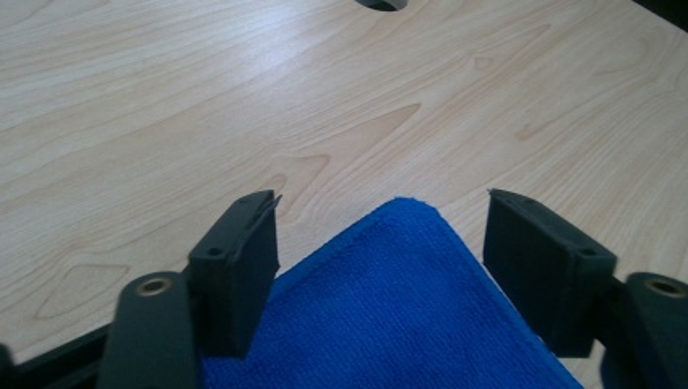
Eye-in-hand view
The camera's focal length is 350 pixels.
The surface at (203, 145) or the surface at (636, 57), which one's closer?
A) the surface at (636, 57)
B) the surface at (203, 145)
B
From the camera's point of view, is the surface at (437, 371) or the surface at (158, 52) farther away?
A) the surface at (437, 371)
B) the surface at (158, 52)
B
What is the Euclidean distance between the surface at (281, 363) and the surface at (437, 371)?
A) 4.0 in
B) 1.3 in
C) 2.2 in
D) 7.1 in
C
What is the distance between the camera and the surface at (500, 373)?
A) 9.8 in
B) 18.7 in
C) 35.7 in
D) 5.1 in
D
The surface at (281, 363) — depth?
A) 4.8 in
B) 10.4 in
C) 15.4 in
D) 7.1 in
A
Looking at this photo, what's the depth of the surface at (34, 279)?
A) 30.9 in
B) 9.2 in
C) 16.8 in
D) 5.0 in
D
